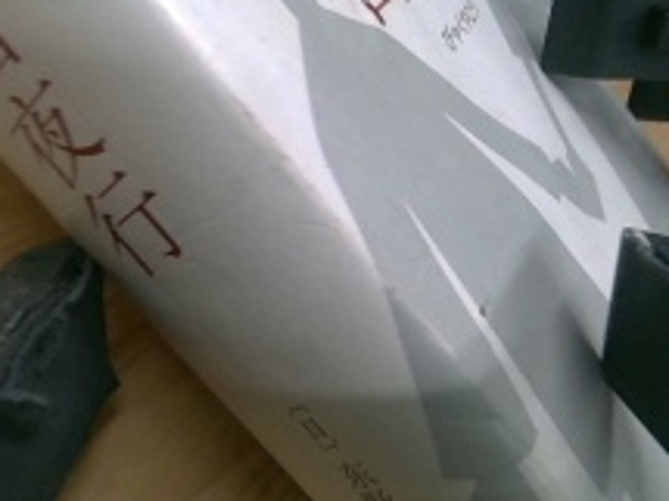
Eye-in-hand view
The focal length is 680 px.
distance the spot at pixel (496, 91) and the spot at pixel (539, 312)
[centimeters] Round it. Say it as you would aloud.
four centimetres
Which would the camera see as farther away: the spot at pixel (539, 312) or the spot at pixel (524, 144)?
the spot at pixel (524, 144)
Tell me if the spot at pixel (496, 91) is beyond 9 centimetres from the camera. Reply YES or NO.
YES
